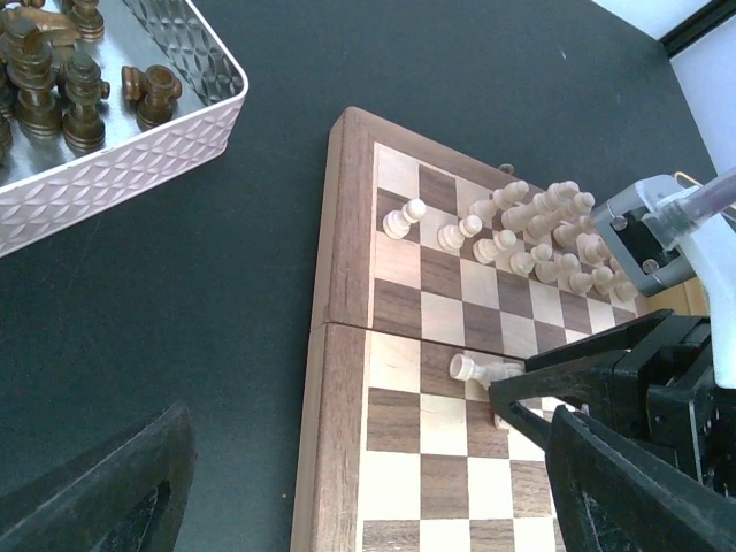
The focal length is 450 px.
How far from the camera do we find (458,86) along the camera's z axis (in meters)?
0.39

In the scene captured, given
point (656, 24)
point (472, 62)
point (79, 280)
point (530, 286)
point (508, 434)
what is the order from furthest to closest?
point (656, 24) → point (472, 62) → point (530, 286) → point (508, 434) → point (79, 280)

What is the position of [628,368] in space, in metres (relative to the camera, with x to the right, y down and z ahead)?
(0.094, 0.033, 0.162)

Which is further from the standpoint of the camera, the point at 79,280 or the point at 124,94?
the point at 124,94

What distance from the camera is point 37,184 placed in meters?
0.16

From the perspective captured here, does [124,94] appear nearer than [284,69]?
Yes

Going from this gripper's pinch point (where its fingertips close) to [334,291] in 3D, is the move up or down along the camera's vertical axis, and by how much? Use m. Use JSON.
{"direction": "up", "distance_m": 0.026}

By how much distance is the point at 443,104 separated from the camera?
1.213ft

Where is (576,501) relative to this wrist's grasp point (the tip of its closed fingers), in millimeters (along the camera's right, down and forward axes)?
(38, 9, -13)

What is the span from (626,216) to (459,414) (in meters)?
0.13

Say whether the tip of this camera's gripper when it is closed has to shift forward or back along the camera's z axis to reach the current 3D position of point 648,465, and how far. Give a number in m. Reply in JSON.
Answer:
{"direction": "back", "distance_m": 0.029}

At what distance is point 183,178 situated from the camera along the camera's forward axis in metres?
0.24

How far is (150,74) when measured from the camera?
8.22 inches

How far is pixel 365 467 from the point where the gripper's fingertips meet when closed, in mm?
124

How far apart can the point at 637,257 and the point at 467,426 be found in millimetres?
125

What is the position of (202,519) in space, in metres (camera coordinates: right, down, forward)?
(-0.071, 0.102, 0.190)

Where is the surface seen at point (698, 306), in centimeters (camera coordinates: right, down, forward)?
(27.0, 2.3, 36.7)

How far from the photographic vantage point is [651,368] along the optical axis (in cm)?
16.6

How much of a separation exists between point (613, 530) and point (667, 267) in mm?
120

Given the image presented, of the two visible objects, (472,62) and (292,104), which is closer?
(292,104)

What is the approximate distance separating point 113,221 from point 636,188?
225 mm

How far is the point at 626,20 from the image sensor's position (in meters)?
0.70

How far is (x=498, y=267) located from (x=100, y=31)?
0.27 metres

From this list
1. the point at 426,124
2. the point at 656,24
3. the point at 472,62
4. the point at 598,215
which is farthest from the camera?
the point at 656,24

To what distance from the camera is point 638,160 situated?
0.52 m

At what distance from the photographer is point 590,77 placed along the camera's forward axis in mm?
534

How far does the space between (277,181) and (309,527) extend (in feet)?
0.60
